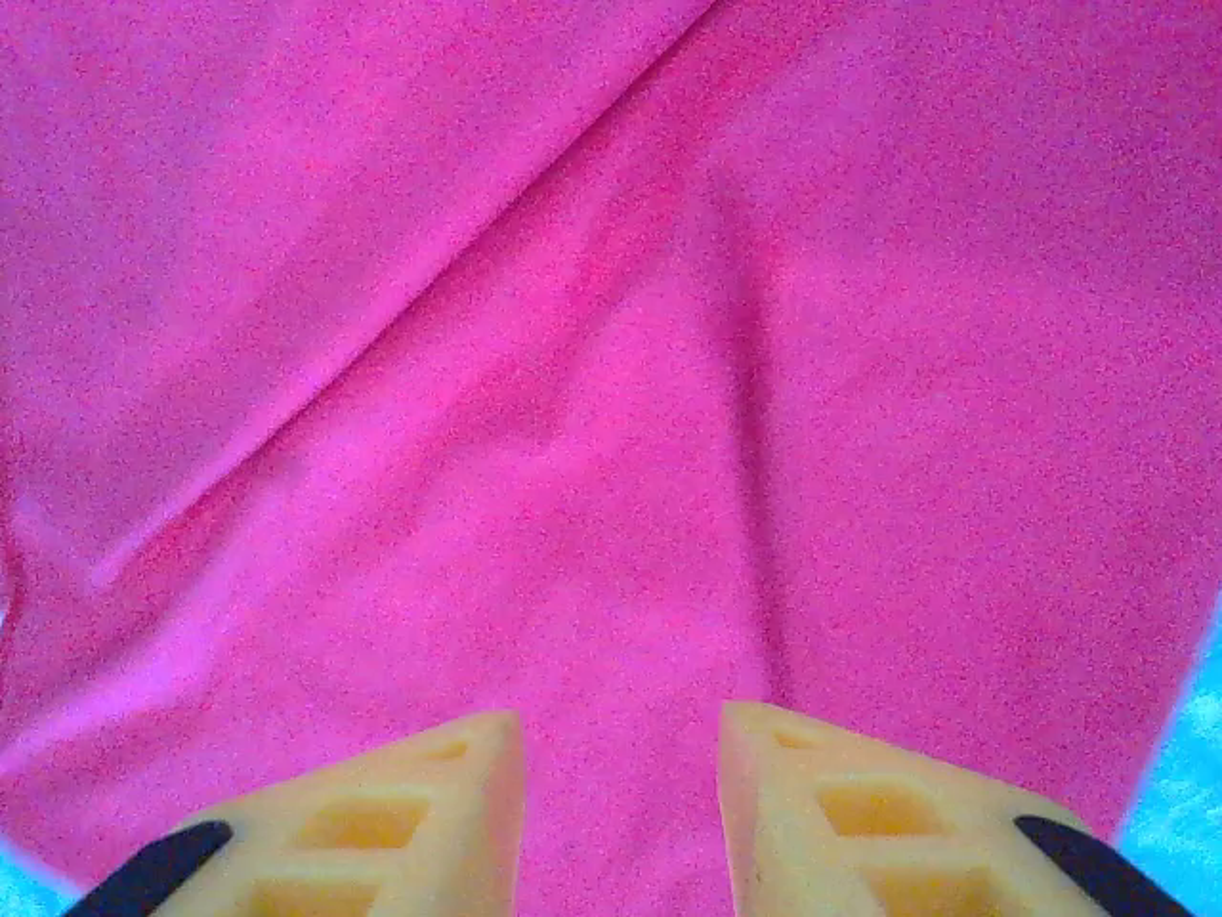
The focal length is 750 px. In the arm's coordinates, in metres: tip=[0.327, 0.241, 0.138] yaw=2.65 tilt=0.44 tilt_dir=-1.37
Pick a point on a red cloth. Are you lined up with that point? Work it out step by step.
Red cloth: at (600, 367)
Where the gripper would land: (742, 540)
Offset right in the picture ≈ -0.040 m
Offset up in the picture ≈ 0.049 m
Picture right, in the arm's axes = (cos(yaw), sin(yaw)) = (cos(2.65), sin(2.65)) = (-0.882, 0.472)
Picture up, in the arm's axes = (-sin(yaw), cos(yaw)) = (-0.472, -0.882)
Move = offset right * picture right + offset up * picture up = -0.040 * (-0.882, 0.472) + 0.049 * (-0.472, -0.882) = (0.012, -0.062) m
Target = tip + move = (0.327, 0.241) + (0.012, -0.062) = (0.339, 0.179) m
Length of the move = sqrt(0.012^2 + (-0.062)^2) = 0.063 m
Lined up (within 0.02 m)? 0.063 >= 0.02, so no
